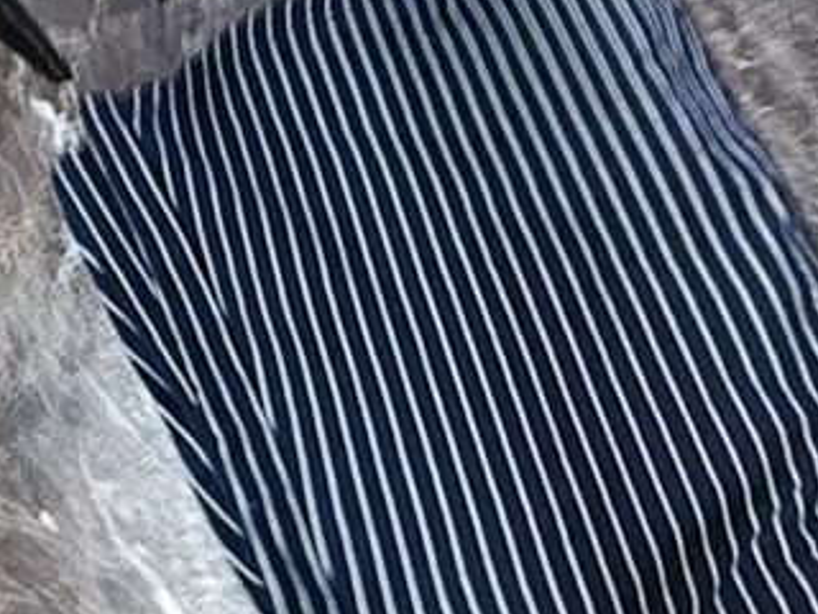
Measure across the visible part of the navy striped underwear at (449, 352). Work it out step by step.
True span ≈ 18.0 cm
Opposite edges: (190, 472), (785, 198)
Span in pixels = sqrt((785 - 190)^2 + (472 - 198)^2) = 655 px
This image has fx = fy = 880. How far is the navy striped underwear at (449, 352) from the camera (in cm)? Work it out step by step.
Depth = focal length * true span / span in pixels = 880 * 18.0 / 655 = 24.2 cm
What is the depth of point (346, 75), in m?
0.26
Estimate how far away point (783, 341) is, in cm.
21.6
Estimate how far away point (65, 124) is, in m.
0.28
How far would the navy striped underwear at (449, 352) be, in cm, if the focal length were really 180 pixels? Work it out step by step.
Depth = focal length * true span / span in pixels = 180 * 18.0 / 655 = 4.9 cm
